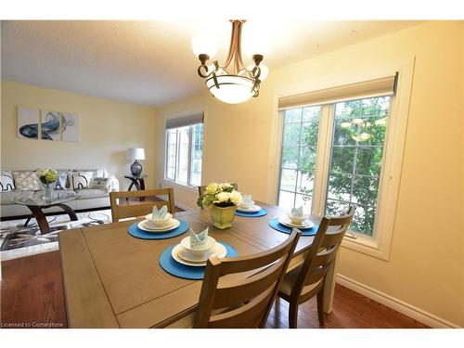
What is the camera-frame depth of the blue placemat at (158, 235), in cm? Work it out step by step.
Edges: (127, 231), (188, 229)
True span parallel to the image plane ≈ 35.2 cm
Apparent span = sqrt((188 - 127)^2 + (231 - 229)^2) = 61 px
Focal length ≈ 210 px
Distance = focal length * true span / apparent span = 210 * 35.2 / 61 = 121.2 cm
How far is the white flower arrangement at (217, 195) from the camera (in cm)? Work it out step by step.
Edges: (197, 199), (242, 196)
True span parallel to the image plane ≈ 28.0 cm
Apparent span = sqrt((242 - 197)^2 + (199 - 196)^2) = 45 px
Distance = focal length * true span / apparent span = 210 * 28.0 / 45 = 130.7 cm
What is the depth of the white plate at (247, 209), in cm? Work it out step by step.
Edges: (236, 209), (261, 207)
True span parallel to the image plane ≈ 20.6 cm
Apparent span = sqrt((261 - 236)^2 + (209 - 207)^2) = 25 px
Distance = focal length * true span / apparent span = 210 * 20.6 / 25 = 173.0 cm
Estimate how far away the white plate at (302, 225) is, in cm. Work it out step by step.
Edges: (278, 221), (314, 224)
True span parallel to the image plane ≈ 25.6 cm
Apparent span = sqrt((314 - 278)^2 + (224 - 221)^2) = 36 px
Distance = focal length * true span / apparent span = 210 * 25.6 / 36 = 149.3 cm
